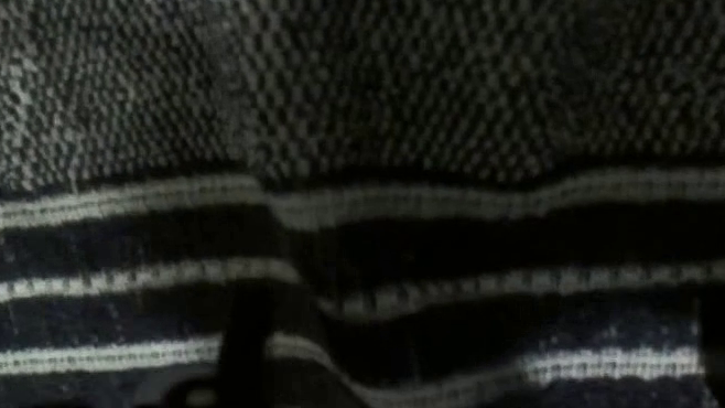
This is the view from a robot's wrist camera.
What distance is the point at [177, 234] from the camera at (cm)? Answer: about 19.0 centimeters
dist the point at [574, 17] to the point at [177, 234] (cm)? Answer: about 10.1 centimeters
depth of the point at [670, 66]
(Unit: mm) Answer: about 154 millimeters
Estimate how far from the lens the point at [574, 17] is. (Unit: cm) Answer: about 14.7 centimeters
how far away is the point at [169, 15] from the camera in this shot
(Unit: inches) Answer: about 6.9 inches
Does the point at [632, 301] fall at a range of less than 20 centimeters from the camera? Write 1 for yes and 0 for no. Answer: 1
